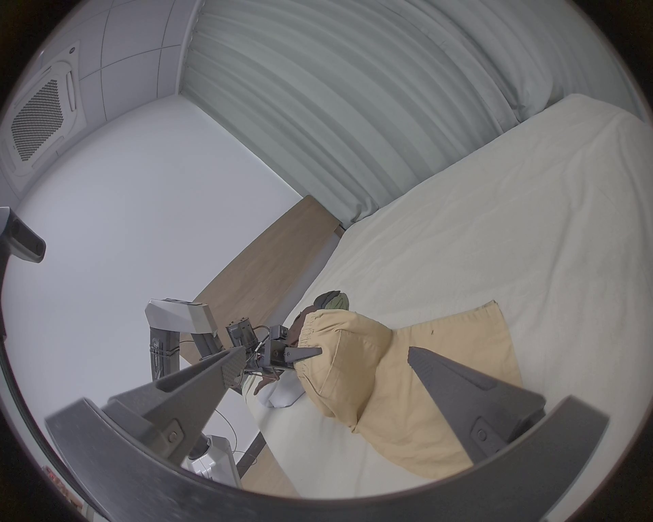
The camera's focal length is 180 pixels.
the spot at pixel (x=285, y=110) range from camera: 1029 millimetres
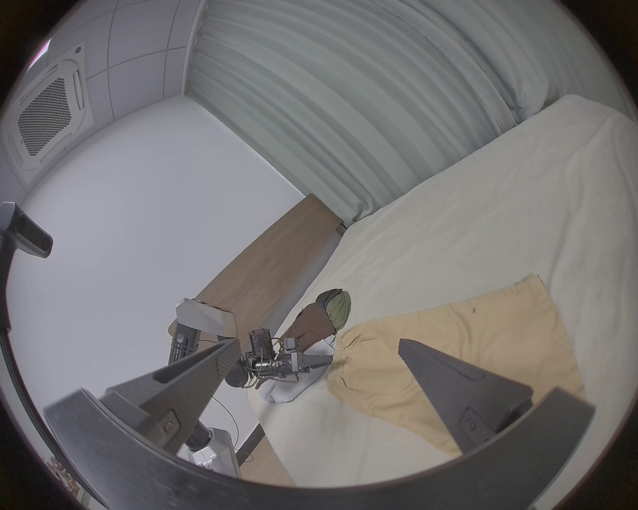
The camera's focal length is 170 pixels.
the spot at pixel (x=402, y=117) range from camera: 783 millimetres
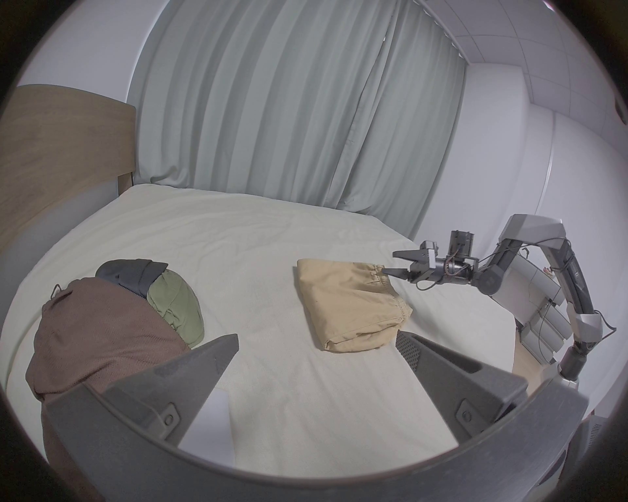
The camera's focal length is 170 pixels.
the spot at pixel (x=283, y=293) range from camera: 369 millimetres
